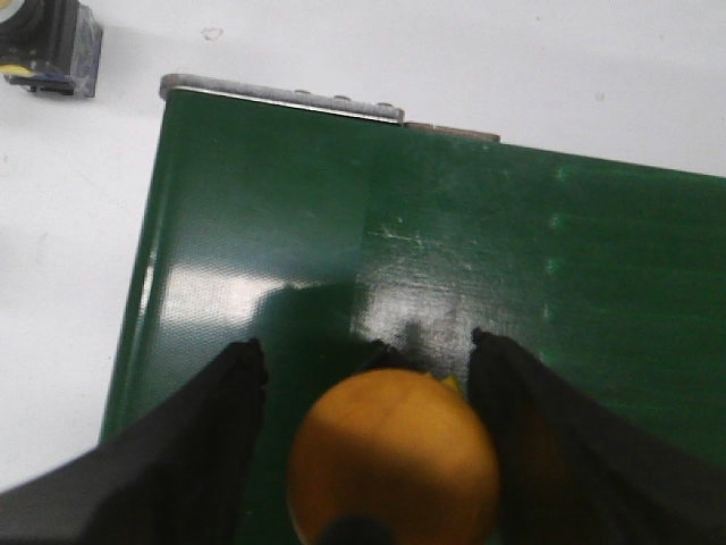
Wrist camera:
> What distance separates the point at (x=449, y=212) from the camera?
182mm
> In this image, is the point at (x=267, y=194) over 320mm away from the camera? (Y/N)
N
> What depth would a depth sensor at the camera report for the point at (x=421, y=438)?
98mm
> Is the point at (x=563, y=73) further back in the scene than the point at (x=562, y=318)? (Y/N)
Y
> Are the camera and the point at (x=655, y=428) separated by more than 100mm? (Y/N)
Y
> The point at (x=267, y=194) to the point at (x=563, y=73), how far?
164mm
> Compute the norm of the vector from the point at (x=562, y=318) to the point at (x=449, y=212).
49mm
